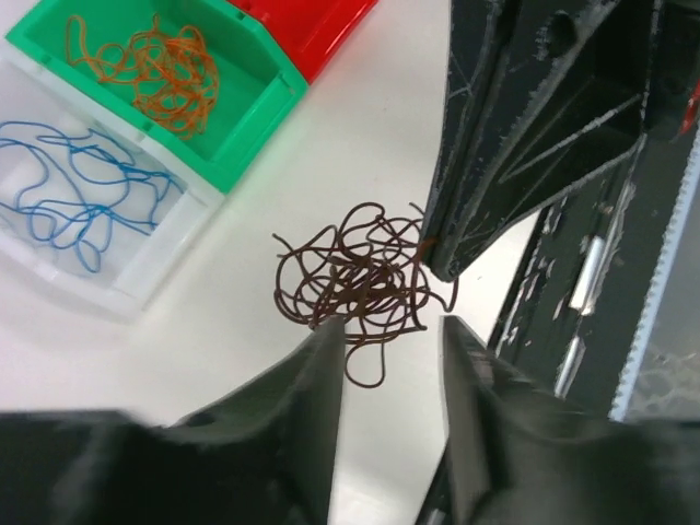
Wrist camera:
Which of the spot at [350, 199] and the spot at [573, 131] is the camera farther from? spot at [350, 199]
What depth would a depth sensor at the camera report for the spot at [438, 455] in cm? 39.2
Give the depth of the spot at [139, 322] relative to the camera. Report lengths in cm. 41.1
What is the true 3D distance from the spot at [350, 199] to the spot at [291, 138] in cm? 7.8
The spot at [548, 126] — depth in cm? 13.3
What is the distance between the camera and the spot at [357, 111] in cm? 44.3
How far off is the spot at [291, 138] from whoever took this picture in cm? 43.9
